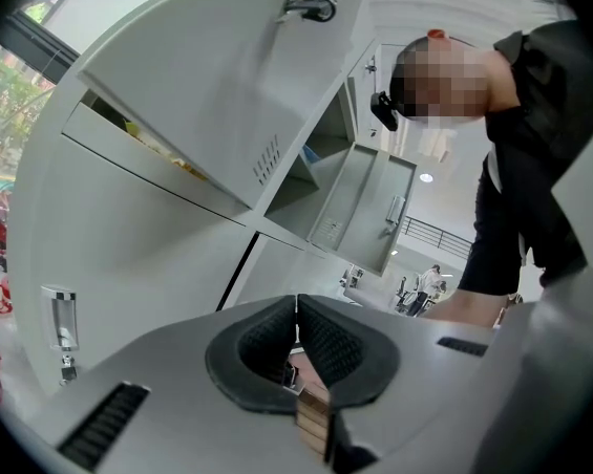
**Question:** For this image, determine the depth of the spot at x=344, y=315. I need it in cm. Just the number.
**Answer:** 8.3

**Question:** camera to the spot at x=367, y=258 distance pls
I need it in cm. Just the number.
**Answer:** 45.8

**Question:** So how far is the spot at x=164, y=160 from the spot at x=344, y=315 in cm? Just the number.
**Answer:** 20.7

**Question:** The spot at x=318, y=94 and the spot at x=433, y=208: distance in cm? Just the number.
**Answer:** 728.7

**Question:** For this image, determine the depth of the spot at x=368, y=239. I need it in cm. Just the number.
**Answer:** 46.6

